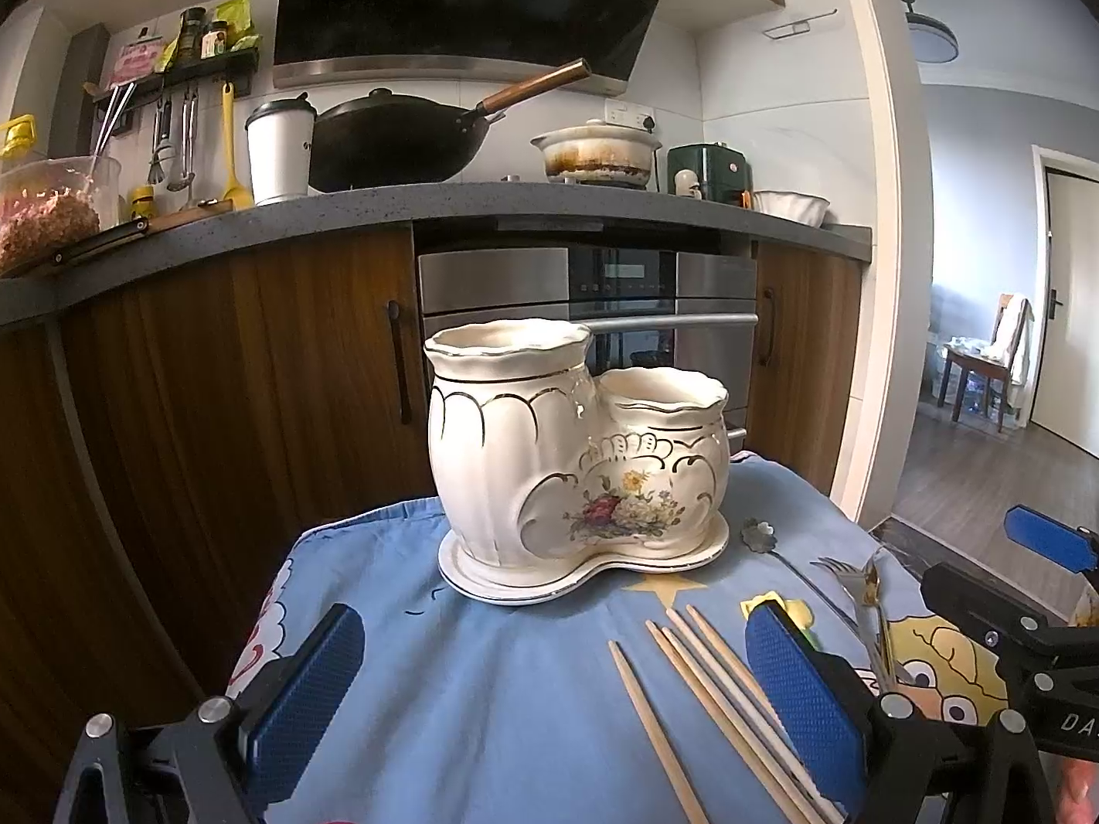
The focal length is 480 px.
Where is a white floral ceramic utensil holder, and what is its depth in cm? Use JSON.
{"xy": [566, 475], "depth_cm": 22.7}
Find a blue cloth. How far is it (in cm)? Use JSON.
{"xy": [485, 740], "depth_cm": 18.8}
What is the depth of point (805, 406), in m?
0.962
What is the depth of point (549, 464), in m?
0.221
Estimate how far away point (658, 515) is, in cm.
25.5
